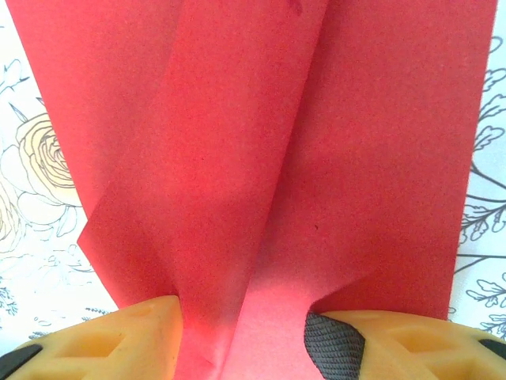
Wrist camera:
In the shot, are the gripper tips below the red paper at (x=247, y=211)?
Yes.

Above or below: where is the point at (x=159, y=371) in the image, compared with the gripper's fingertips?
In the image, the point at (x=159, y=371) is below the gripper's fingertips.

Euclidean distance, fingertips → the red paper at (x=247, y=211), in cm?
That's about 4.2 centimetres.

